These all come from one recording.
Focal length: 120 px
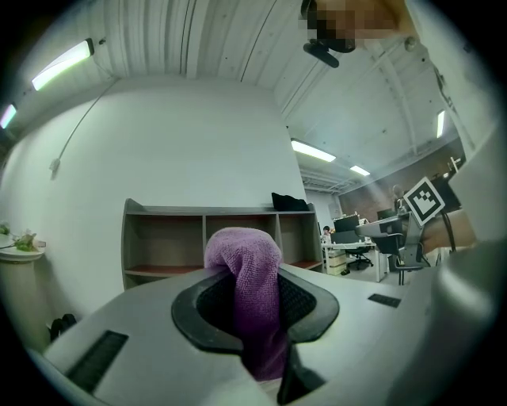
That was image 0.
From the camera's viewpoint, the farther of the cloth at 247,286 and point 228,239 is point 228,239.
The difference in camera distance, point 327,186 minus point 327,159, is 1.960m.
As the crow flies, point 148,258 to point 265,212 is 0.551m.
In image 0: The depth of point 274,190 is 0.733m.
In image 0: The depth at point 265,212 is 0.511m.
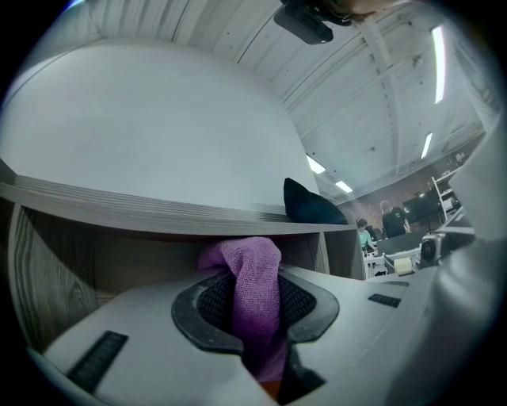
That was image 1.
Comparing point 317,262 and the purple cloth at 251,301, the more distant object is point 317,262.
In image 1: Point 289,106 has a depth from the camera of 1.284m.
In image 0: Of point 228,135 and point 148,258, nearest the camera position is point 148,258.
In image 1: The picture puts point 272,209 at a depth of 0.305m.
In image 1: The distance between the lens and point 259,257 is 0.080m.
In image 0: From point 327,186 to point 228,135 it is 4.488m.
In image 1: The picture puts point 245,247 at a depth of 0.083m.
